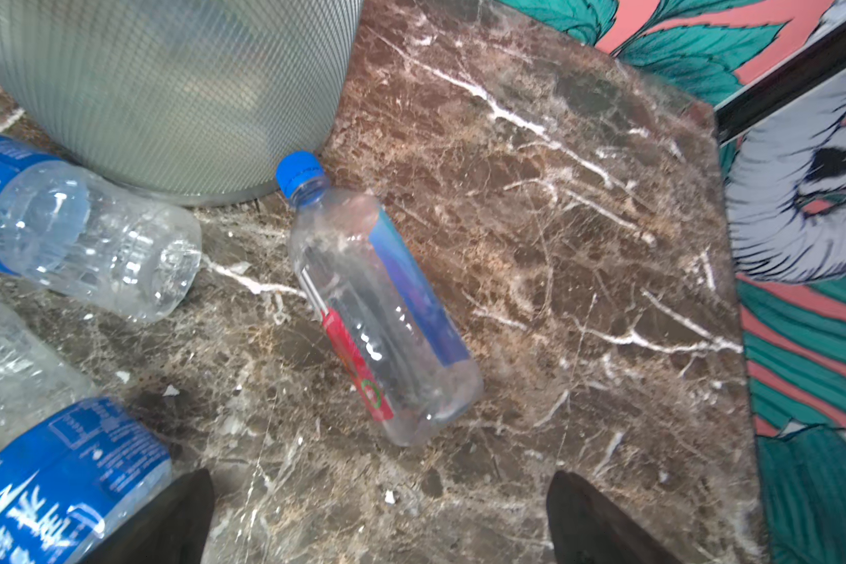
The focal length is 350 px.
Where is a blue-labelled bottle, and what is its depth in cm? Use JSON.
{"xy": [400, 347], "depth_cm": 18.6}
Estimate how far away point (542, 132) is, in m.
0.34
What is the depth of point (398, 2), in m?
0.35
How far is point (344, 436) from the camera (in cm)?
22.5
